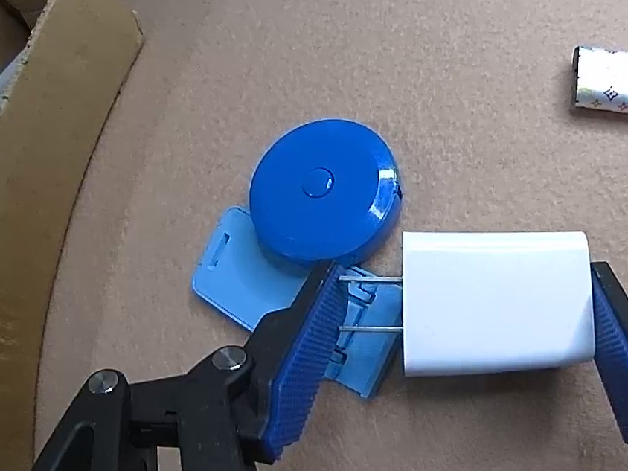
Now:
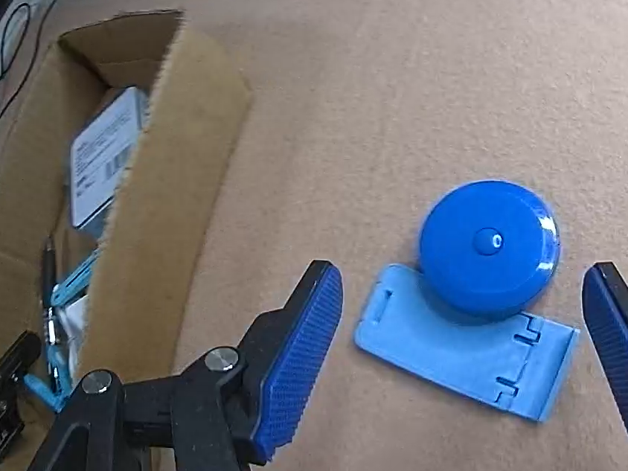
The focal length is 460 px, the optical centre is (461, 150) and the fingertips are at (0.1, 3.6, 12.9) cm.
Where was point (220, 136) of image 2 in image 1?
[105, 77]
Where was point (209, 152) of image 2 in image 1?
[92, 92]
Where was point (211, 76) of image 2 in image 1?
[97, 15]
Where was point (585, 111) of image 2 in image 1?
[456, 53]
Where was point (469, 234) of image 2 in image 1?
[300, 174]
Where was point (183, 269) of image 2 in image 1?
[61, 210]
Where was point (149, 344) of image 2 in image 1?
[24, 281]
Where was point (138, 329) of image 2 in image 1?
[13, 264]
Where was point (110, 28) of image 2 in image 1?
out of view
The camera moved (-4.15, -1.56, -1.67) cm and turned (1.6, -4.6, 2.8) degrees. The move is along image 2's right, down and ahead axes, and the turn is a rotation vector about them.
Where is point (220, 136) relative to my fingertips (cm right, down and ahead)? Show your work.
In image 1: (105, 77)
Lens distortion: too large to triangulate
Estimated depth: about 19.8 cm
Right of the camera: about -11.5 cm
Down from the camera: about -0.7 cm
From the fingertips = (right, down, depth) - fingertips = (-11.5, -0.7, 19.8) - (0.1, 3.6, 12.9) = (-11.6, -4.3, 6.9) cm
Between the fingers? no
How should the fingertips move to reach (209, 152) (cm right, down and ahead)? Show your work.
In image 1: (92, 92)
Lens distortion: too large to triangulate
Estimated depth: about 19.2 cm
Right of the camera: about -11.8 cm
Down from the camera: about 0.1 cm
From the fingertips = (right, down, depth) - fingertips = (-11.8, 0.1, 19.2) - (0.1, 3.6, 12.9) = (-11.9, -3.5, 6.3) cm
Between the fingers? no
